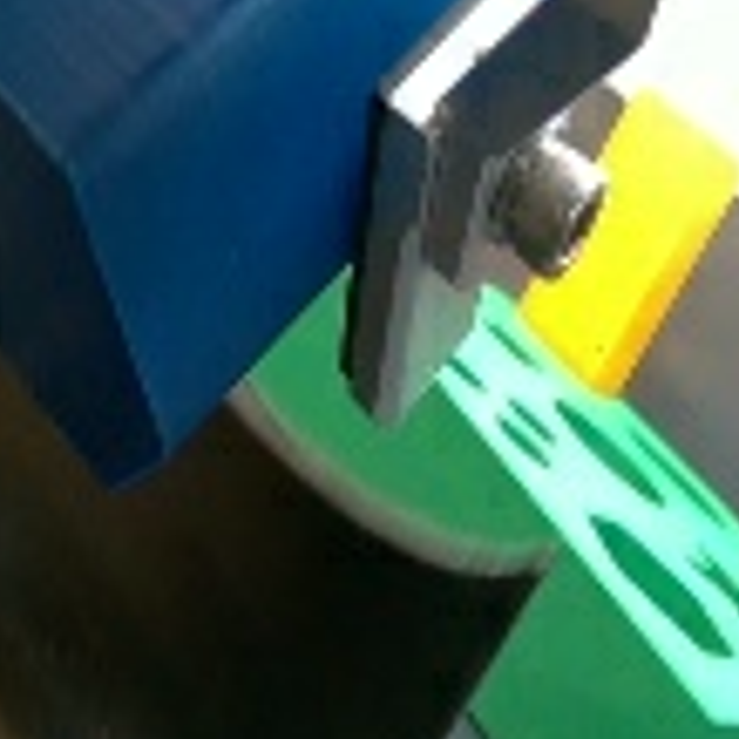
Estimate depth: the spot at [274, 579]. The camera's distance to the spot at [274, 579] comes out to 19.4cm.
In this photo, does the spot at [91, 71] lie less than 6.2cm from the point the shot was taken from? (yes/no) No
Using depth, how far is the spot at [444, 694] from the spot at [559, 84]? The spot at [559, 84] lies at a distance from the spot at [444, 694] of about 9.6cm.
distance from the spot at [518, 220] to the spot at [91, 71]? Between the spot at [518, 220] and the spot at [91, 71], the distance is 4.6cm.
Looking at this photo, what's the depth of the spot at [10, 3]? The distance from the camera to the spot at [10, 3] is 10.8cm.
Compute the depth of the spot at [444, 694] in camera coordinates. The camera sees the spot at [444, 694] at a depth of 18.1cm.
